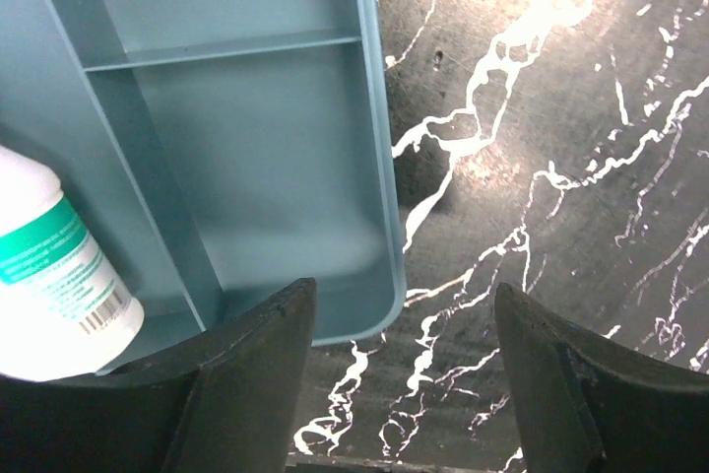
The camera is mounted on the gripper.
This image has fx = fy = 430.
If this photo were printed on thin paper and viewed from the printed side, on which side would the white bottle at (71, 310) be: right or left?
left

Drag the dark teal divided plastic tray at (198, 108) horizontally toward the nearest side edge of the frame. Which of its sides is at the back, right or left?
right

In a horizontally flipped print of this photo, which half, left or right, should you tell a friend to check for the white bottle at (71, 310)?
right

